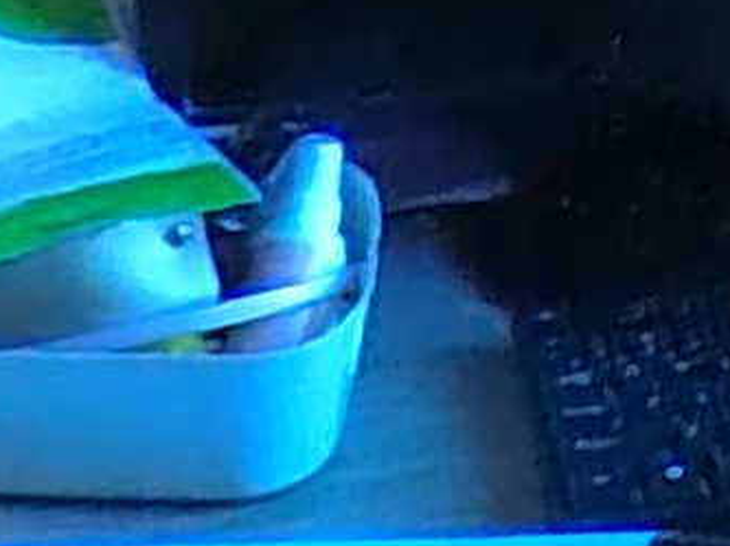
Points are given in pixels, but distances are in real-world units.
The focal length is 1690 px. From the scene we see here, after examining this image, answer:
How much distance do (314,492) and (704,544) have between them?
140 mm

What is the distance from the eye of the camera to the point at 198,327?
1.895 feet

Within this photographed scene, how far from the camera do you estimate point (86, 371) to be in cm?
57.7

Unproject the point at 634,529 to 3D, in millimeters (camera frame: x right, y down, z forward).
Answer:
(90, 85, 554)

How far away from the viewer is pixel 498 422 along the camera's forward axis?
61.1cm

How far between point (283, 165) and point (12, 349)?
11.3 cm

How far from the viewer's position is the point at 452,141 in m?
0.706

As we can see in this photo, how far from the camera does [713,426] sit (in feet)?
1.933

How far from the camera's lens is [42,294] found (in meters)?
0.559

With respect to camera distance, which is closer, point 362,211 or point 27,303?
point 27,303

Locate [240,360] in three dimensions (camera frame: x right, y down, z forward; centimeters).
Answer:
(-4.2, 3.0, 57.5)

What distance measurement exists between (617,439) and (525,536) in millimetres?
59

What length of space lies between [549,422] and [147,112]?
7.04 inches

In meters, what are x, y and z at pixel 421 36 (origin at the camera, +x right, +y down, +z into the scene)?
(0.023, -0.094, 0.677)

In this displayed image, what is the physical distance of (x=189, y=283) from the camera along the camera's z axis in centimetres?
59.1

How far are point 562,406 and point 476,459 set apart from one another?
0.120 ft

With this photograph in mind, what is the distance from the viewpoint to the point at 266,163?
60.0cm

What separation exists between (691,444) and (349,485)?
0.122m

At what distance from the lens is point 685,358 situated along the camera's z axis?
61.9 centimetres
